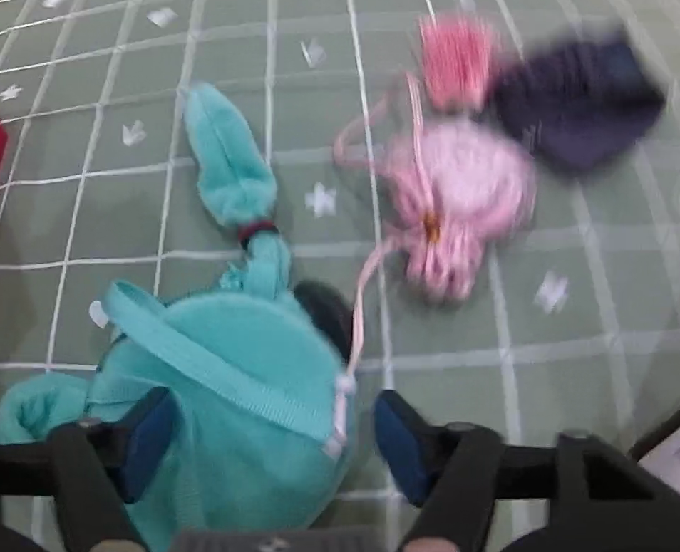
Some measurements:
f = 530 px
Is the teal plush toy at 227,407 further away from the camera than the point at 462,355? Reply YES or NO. NO
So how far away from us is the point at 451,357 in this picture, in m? approx. 0.204 metres
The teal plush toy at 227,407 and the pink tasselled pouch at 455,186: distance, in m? approx. 0.125 metres
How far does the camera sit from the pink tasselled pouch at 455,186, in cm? approx. 20.7 centimetres
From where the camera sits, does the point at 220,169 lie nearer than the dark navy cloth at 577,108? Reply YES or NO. YES
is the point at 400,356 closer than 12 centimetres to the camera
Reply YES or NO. NO
